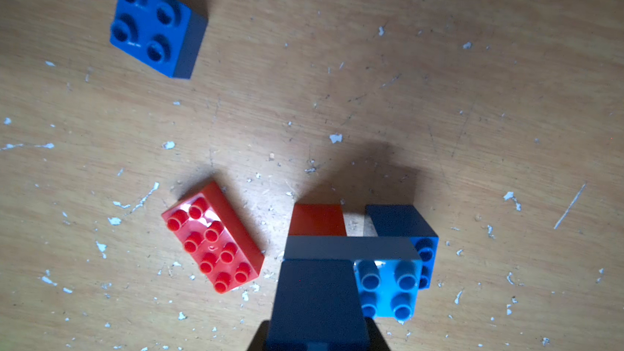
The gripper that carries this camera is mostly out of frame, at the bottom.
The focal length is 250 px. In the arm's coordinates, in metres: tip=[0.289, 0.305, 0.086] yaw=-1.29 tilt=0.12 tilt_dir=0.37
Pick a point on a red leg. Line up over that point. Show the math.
Red leg: pixel (318, 220)
Spot straight below the gripper: (309, 334)
Error right in the picture ≈ 0.004 m
Error up in the picture ≈ 0.017 m
Picture right, in the arm's axes = (cos(yaw), sin(yaw)) = (cos(-1.29), sin(-1.29)) = (0.277, -0.961)
Picture up, in the arm's axes = (-sin(yaw), cos(yaw)) = (0.961, 0.277)
Move = error right × picture right + error up × picture up = 0.004 × (0.277, -0.961) + 0.017 × (0.961, 0.277) = (0.017, 0.001) m
Goal = tip + move = (0.289, 0.305) + (0.017, 0.001) = (0.306, 0.306) m
Length of the move = √(0.017² + 0.001²) = 0.017 m
Lined up to begin with (within 0.02 m)? 0.017 < 0.02, so yes
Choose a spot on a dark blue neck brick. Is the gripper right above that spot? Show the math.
Dark blue neck brick: pixel (316, 305)
Spot straight below the gripper: (309, 334)
Error right in the picture ≈ 0.001 m
Error up in the picture ≈ 0.019 m
Picture right, in the arm's axes = (cos(yaw), sin(yaw)) = (cos(-1.29), sin(-1.29)) = (0.277, -0.961)
Picture up, in the arm's axes = (-sin(yaw), cos(yaw)) = (0.961, 0.277)
Move = error right × picture right + error up × picture up = 0.001 × (0.277, -0.961) + 0.019 × (0.961, 0.277) = (0.019, 0.004) m
Goal = tip + move = (0.289, 0.305) + (0.019, 0.004) = (0.308, 0.309) m
Length of the move = √(0.019² + 0.004²) = 0.019 m
Lined up (within 0.02 m)? 0.019 < 0.02, so yes
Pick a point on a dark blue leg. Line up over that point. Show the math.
Dark blue leg: pixel (397, 222)
Spot straight below the gripper: (309, 334)
Error right in the picture ≈ 0.049 m
Error up in the picture ≈ 0.016 m
Picture right, in the arm's axes = (cos(yaw), sin(yaw)) = (cos(-1.29), sin(-1.29)) = (0.277, -0.961)
Picture up, in the arm's axes = (-sin(yaw), cos(yaw)) = (0.961, 0.277)
Move = error right × picture right + error up × picture up = 0.049 × (0.277, -0.961) + 0.016 × (0.961, 0.277) = (0.029, -0.043) m
Goal = tip + move = (0.289, 0.305) + (0.029, -0.043) = (0.318, 0.262) m
Length of the move = √(0.029² + (-0.043)²) = 0.052 m
Lined up to begin with (within 0.02 m)? 0.052 ≥ 0.02, so no
